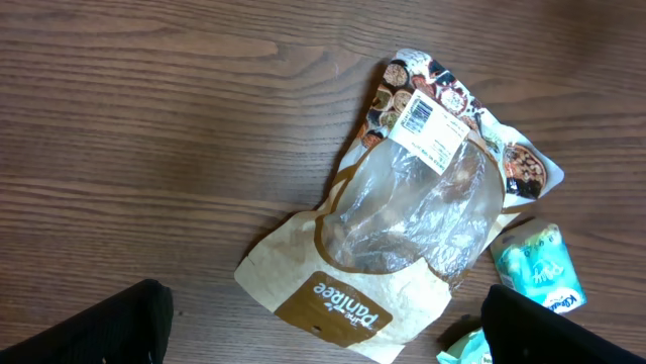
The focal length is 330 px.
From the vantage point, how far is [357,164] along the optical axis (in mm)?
225

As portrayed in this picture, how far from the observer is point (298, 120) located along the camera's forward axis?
0.847 ft

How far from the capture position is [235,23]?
0.248 metres

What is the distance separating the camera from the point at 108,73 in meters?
0.242

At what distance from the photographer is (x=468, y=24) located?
265 mm

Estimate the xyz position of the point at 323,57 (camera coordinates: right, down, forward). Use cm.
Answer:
(-0.1, -9.8, 25.6)

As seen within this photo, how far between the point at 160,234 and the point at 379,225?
0.169 m

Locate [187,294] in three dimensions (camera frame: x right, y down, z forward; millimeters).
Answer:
(-110, 89, 261)

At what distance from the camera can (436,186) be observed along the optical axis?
0.723 ft

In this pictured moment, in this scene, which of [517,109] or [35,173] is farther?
[517,109]

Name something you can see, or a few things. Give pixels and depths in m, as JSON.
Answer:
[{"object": "bag", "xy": [404, 222], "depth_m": 0.219}]

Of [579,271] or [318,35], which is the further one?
[579,271]

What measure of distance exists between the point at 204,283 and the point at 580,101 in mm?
353

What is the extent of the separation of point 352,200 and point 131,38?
0.664ft

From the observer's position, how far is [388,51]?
0.855 ft

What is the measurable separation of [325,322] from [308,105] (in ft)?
0.537

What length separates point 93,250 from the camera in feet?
0.825

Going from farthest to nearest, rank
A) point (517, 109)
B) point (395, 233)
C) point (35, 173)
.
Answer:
point (517, 109)
point (35, 173)
point (395, 233)
